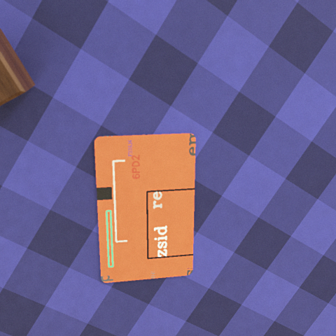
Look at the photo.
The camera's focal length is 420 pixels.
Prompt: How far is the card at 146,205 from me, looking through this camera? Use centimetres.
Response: Roughly 23.0 centimetres

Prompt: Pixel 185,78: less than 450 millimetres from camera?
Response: Yes

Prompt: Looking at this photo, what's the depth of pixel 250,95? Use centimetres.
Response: Roughly 22.4 centimetres

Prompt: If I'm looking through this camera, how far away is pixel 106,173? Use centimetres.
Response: Roughly 22.1 centimetres

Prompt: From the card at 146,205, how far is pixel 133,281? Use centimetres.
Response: Roughly 4.8 centimetres

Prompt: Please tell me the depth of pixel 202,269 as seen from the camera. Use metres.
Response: Roughly 0.249 metres

